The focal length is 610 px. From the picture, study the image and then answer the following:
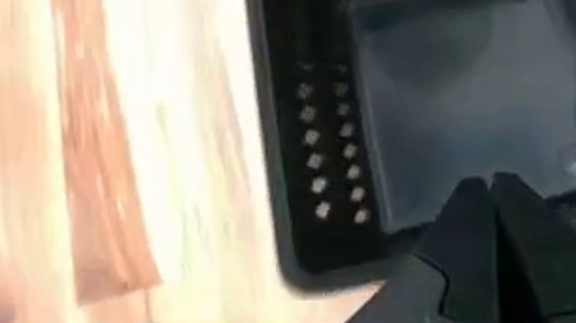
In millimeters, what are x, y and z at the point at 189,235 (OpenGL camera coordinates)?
(-41, -31, -285)

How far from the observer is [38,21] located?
1.119 ft

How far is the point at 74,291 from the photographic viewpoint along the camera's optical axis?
0.301m

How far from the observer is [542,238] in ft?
0.248

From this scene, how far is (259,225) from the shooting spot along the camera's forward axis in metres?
0.274

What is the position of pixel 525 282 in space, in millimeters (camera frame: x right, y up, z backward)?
(28, -14, -70)

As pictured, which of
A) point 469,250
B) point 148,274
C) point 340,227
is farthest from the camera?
point 148,274

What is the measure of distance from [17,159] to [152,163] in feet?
0.238

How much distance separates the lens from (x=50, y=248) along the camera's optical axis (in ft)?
1.020

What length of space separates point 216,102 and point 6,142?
4.38 inches

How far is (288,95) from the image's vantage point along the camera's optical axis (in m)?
0.166

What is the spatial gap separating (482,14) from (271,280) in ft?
0.458

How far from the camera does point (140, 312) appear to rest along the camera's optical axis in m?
0.288

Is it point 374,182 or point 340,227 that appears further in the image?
point 374,182

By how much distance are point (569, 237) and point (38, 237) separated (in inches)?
11.11

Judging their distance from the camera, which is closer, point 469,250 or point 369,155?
point 469,250

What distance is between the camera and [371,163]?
0.680 feet

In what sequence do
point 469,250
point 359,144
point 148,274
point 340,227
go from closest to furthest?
point 469,250, point 340,227, point 359,144, point 148,274

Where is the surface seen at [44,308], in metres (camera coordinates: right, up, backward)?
(-0.104, -0.064, -0.305)

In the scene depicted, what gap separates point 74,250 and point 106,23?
110mm

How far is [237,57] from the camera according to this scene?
0.963 feet

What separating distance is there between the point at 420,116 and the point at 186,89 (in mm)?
129

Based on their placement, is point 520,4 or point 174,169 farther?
point 174,169
